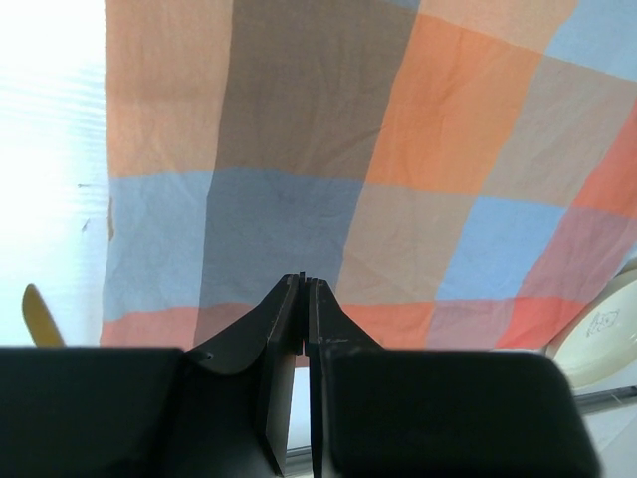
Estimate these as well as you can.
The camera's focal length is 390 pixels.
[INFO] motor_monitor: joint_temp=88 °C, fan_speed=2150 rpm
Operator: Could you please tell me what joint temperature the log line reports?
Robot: The log line reports a joint temperature of 88 °C.
Operator: Can you tell how far the spot at pixel (595,217) is from the camera? I need it in cm. Number only.
Robot: 36.4
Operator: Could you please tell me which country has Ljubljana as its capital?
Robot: Ljubljana is the capital of Slovenia.
Operator: Of the mat @ (328,168) and the spot at pixel (425,272), which has the smaller depth?
Robot: mat @ (328,168)
Operator: What's the depth to the spot at pixel (277,399)? I need it in cm. Number only.
Robot: 10.4
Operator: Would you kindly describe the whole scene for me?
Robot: A dark gripper reaches in from the bottom edge, above a checked cloth in orange, blue, brown and red that lies on a pale surface. A pale, rounded object is partly visible at the right edge, near a grey bar. A small yellowish-brown object with a rounded tip pokes into view at the lower left.
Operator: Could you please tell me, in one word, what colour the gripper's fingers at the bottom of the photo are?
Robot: Black
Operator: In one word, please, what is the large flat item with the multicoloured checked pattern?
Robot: Cloth
